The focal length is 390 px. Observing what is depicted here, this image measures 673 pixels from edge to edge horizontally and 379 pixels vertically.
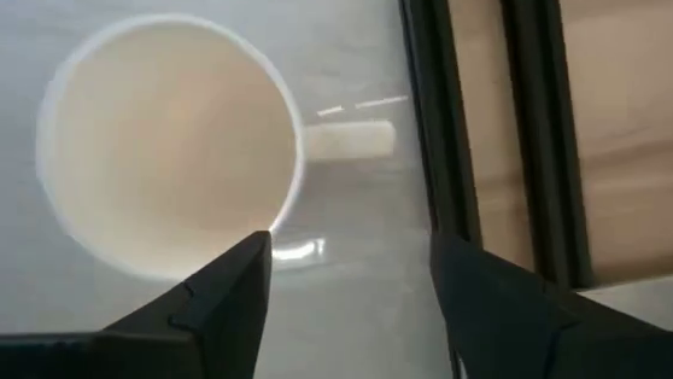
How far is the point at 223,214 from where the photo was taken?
0.708ft

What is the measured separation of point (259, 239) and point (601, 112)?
21.1 cm

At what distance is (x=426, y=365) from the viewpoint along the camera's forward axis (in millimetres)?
226

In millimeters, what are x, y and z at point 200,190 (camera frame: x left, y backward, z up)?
(75, -215, 0)

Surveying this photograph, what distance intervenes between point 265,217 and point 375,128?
7.8cm

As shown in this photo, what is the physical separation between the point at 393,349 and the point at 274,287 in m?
0.076

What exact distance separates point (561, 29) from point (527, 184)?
8.4 centimetres

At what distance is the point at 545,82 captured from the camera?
210 mm

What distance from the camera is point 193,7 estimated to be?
20.9 centimetres

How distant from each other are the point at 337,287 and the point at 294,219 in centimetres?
4.5

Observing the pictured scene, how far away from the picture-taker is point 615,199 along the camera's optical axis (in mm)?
222

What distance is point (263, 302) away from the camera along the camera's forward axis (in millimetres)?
92

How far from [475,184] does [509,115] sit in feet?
0.136

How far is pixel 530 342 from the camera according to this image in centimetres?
6.8

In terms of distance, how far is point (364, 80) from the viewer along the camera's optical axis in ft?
0.701

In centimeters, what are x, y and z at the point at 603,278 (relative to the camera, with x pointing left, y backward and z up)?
(-15.0, -22.5, -5.0)

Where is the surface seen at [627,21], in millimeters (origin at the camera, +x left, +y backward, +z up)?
(-159, -215, 92)

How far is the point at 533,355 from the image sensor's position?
67 millimetres
